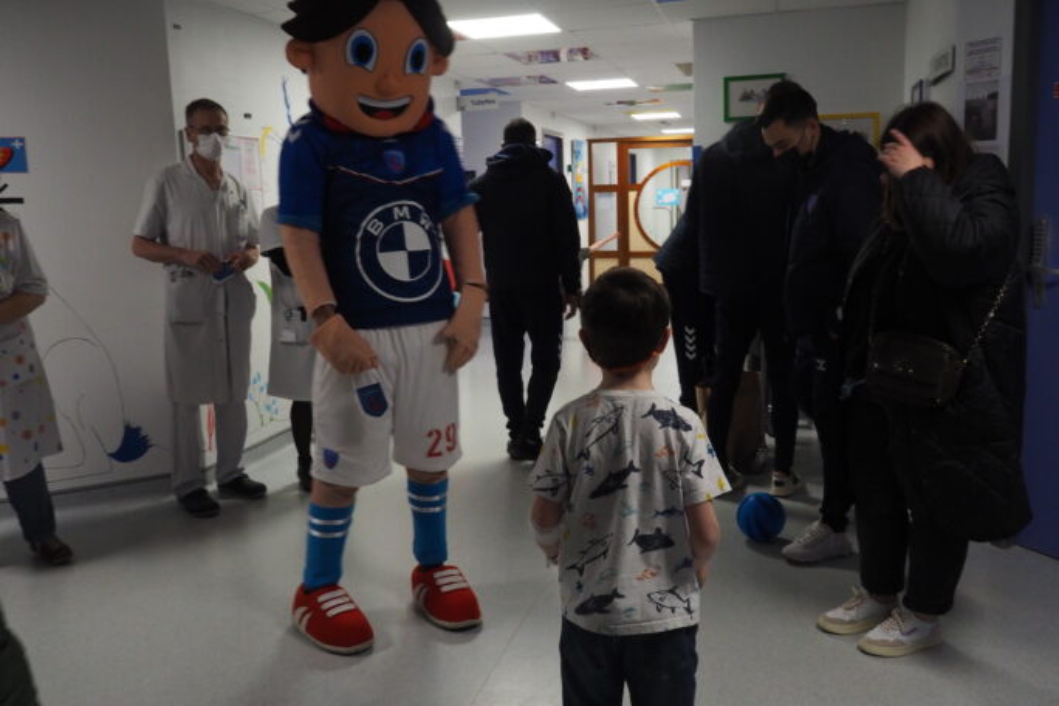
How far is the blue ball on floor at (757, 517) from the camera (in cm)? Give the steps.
Edges: (760, 491), (760, 544)
True size ≈ 17.2 cm
Apparent size = 544 - 491 = 53 px
Focal length ≈ 880 px
Distance = focal length * true size / apparent size = 880 * 17.2 / 53 = 285.6 cm
